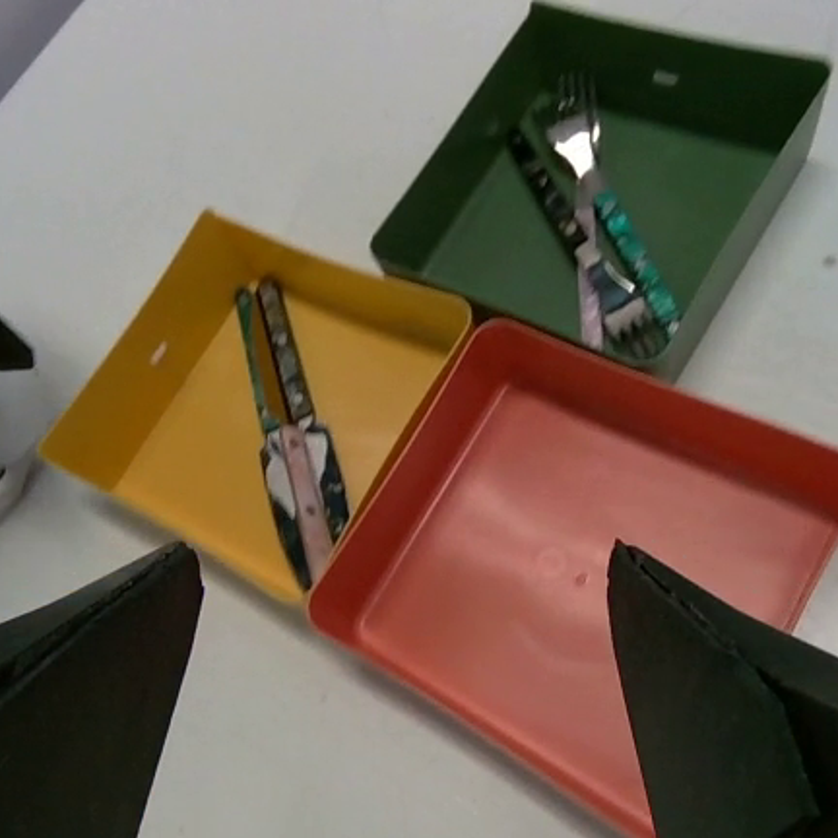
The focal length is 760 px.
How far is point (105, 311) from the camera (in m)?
0.553
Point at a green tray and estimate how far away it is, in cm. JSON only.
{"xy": [709, 121], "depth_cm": 46.0}
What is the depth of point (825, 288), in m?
0.416
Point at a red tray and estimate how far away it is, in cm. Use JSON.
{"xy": [547, 454], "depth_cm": 42.1}
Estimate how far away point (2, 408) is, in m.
0.546
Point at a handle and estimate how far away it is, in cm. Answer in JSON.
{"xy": [617, 224], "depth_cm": 44.9}
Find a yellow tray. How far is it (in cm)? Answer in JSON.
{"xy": [160, 431], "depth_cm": 49.9}
